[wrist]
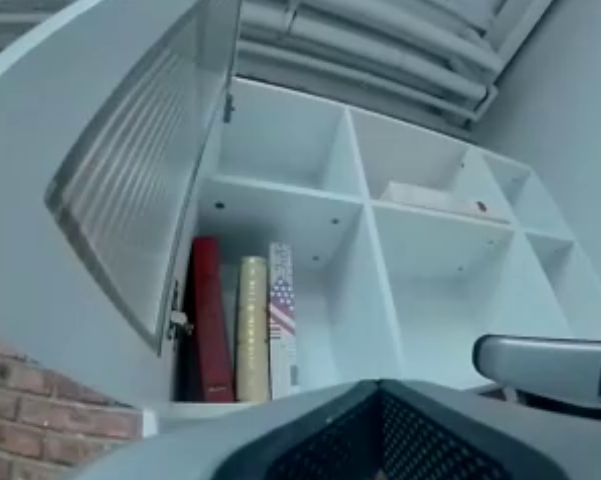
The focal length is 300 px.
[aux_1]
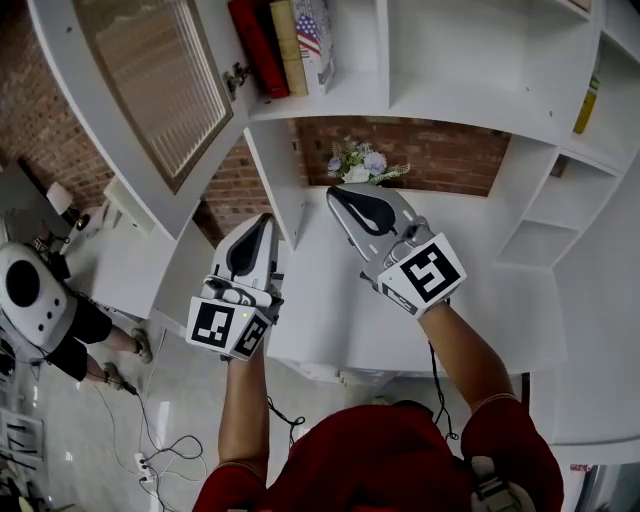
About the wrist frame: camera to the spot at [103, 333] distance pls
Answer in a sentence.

Relative to the camera, the spot at [103, 333] sits at a depth of 15.6 cm.

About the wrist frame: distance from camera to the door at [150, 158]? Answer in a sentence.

From the lens, the door at [150, 158] is about 22.1 cm away.

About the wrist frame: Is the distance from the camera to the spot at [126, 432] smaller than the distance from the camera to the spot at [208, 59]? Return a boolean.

false

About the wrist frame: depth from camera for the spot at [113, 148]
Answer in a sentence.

The spot at [113, 148] is at a depth of 15.8 cm.

